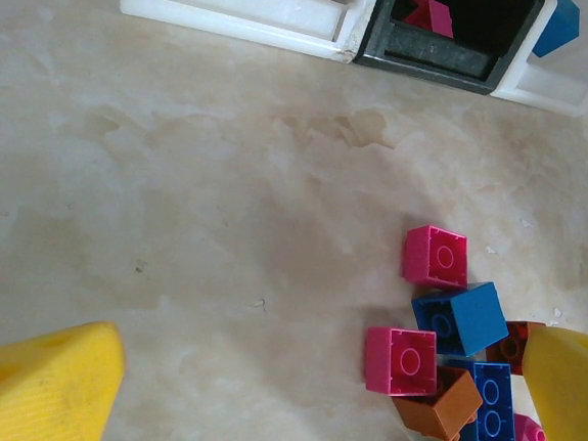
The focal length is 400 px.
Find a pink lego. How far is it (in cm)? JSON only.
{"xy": [401, 356], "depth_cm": 20.3}
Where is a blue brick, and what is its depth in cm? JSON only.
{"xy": [466, 318], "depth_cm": 21.8}
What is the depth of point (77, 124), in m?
0.18
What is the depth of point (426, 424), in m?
0.20
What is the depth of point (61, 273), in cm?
16.0
